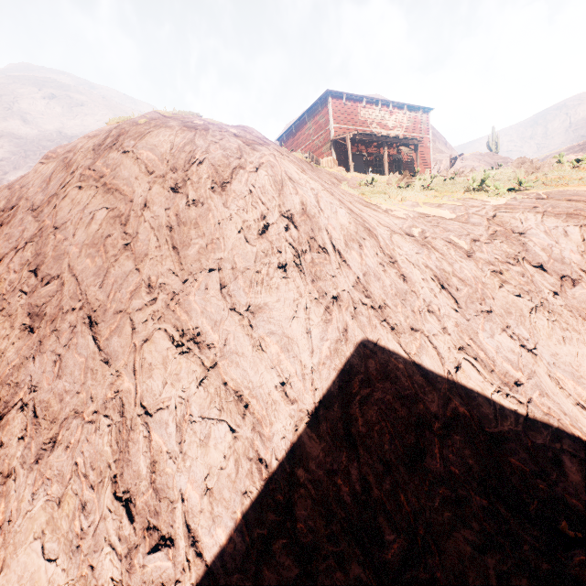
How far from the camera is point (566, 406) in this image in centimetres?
412

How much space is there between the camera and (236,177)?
513cm

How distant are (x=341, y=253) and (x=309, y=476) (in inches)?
124

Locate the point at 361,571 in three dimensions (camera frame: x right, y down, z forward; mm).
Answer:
(670, 2738, 2877)

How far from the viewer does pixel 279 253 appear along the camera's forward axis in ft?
15.1

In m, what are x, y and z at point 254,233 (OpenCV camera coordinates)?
(-0.62, -0.96, 4.68)

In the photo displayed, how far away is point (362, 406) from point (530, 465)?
2149mm

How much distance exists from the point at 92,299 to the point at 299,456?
3.63 metres

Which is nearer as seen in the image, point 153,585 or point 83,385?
point 153,585

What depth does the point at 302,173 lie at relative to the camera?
573 centimetres

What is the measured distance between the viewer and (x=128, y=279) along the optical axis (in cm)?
443

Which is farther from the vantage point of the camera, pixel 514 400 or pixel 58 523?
pixel 514 400

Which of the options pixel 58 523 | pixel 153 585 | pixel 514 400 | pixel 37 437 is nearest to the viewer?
pixel 153 585

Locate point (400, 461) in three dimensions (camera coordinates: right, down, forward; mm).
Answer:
(1277, 1995, 3479)

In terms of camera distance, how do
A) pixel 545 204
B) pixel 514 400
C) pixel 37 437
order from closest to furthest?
pixel 37 437 < pixel 514 400 < pixel 545 204

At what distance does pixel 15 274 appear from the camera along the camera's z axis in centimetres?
488

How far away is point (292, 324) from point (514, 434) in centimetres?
324

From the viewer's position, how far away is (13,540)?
9.61 ft

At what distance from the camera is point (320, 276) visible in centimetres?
452

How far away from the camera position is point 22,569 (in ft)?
9.21

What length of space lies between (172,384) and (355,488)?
2.49 metres

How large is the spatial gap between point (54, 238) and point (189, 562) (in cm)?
528
